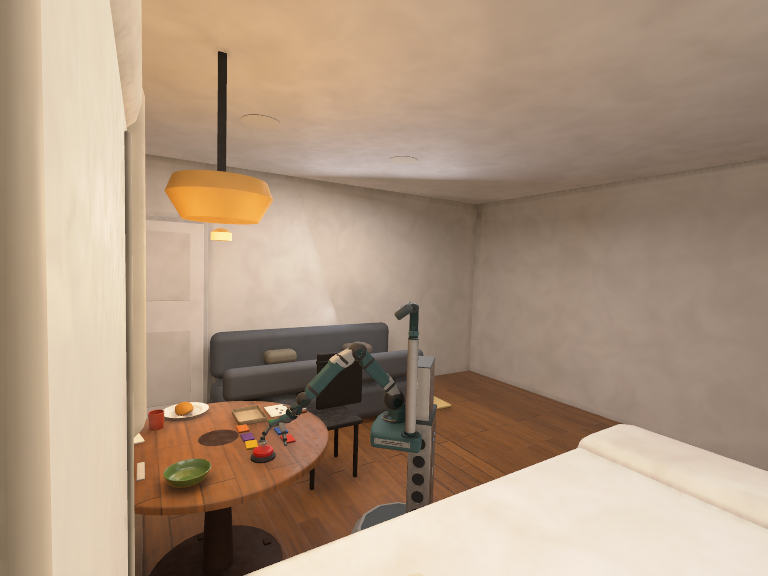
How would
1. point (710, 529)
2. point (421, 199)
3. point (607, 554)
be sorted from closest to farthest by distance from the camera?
point (607, 554)
point (710, 529)
point (421, 199)

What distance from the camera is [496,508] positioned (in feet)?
4.778

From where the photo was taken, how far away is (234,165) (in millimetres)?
4158

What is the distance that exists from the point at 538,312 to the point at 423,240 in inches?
74.06

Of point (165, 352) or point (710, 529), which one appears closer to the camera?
point (710, 529)

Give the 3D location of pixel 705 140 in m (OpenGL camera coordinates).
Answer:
(2.437, 1.118, -2.929)

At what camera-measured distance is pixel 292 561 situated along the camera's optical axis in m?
1.172

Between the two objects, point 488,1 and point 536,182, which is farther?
point 536,182

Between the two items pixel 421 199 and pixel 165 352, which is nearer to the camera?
pixel 165 352

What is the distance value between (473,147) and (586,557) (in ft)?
9.516

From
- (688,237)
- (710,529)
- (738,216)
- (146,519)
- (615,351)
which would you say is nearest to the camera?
(710,529)

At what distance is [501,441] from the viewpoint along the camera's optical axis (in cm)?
377.0

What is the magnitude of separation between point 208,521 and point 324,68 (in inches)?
96.23

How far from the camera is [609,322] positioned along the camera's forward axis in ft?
14.542

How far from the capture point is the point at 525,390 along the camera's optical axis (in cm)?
538.2

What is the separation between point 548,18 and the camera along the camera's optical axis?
1.566m

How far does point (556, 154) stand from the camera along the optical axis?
3.401 m

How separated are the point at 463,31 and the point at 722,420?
4.098 m

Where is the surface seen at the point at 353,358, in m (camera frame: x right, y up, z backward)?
(-0.154, -0.357, -1.956)

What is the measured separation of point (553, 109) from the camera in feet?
8.042

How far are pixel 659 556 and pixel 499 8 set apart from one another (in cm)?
202.0

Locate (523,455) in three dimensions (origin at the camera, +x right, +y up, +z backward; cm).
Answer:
(126.4, -151.7, -350.1)

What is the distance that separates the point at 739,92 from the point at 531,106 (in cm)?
108.7
